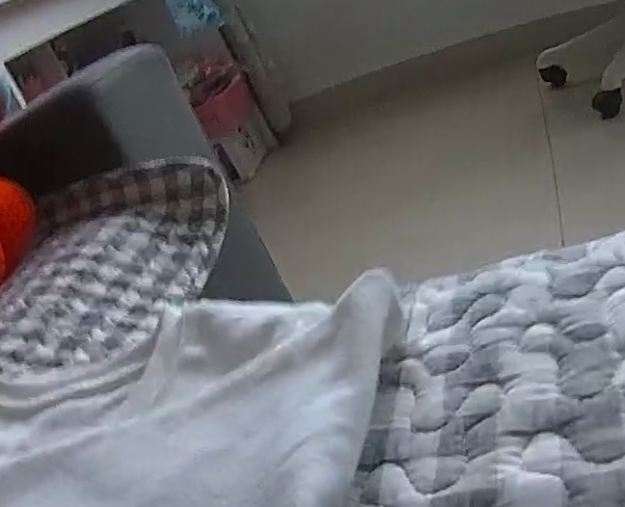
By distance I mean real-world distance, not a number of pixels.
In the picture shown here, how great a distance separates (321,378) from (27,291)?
493mm

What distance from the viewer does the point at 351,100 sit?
2.243 metres

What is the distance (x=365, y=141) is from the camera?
191.0 cm

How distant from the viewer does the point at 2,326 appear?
589 millimetres

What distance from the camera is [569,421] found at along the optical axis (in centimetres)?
18.0

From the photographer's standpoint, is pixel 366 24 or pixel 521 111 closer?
pixel 521 111

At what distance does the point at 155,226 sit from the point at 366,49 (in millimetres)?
1616

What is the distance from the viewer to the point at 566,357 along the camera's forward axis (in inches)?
7.98

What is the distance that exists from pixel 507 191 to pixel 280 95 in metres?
1.089

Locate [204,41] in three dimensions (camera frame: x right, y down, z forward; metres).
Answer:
(-0.315, -0.634, 2.054)

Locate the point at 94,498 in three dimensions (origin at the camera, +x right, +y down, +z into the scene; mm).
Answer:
(-81, 87, 243)

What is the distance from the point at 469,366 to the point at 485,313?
0.095ft

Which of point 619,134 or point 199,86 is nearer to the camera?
point 619,134

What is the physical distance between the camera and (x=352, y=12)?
213.6cm

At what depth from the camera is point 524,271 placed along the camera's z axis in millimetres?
258

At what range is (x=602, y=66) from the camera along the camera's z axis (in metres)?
1.614

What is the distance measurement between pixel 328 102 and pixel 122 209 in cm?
158.0

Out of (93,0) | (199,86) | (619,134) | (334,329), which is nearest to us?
(334,329)

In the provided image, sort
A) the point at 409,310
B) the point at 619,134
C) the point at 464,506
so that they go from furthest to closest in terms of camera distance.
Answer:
the point at 619,134 > the point at 409,310 > the point at 464,506

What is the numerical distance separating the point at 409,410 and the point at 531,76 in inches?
70.16

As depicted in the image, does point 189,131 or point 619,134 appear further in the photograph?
point 619,134

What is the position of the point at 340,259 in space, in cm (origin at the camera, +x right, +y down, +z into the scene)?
(5.3, 1.1, 134.8)

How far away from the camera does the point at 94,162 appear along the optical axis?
2.559 ft
